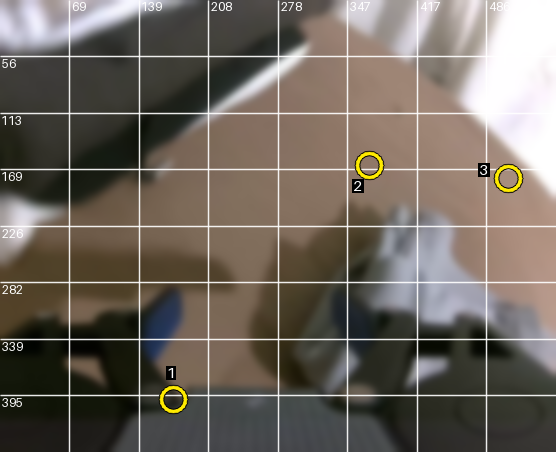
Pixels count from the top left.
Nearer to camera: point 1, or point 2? Point 1 is nearer the lens.
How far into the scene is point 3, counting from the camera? It's 43.7 centimetres away.
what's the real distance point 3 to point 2 It's about 30.8 centimetres.
